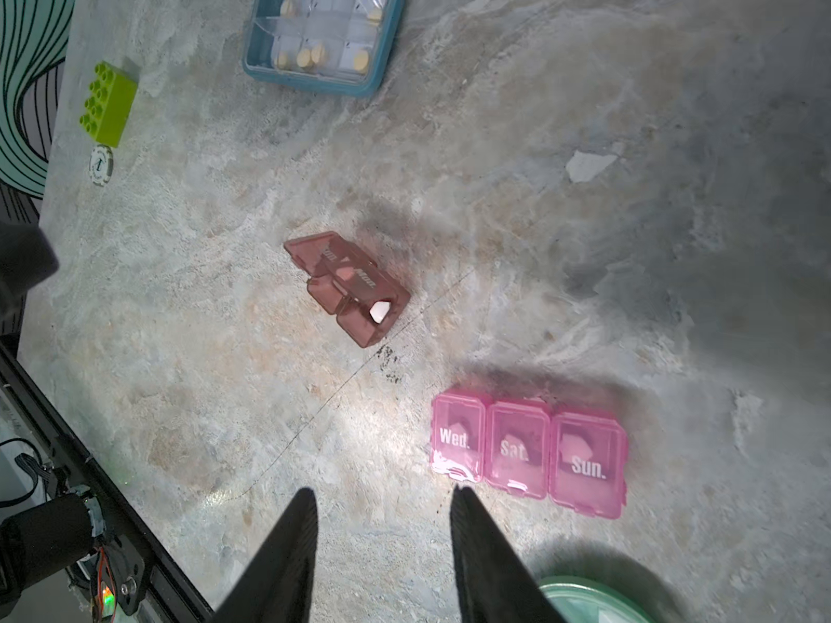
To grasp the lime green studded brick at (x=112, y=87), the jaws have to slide left.
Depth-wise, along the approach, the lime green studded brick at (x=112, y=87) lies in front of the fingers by 31.3 centimeters.
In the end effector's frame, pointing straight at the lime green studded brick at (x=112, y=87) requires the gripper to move up.
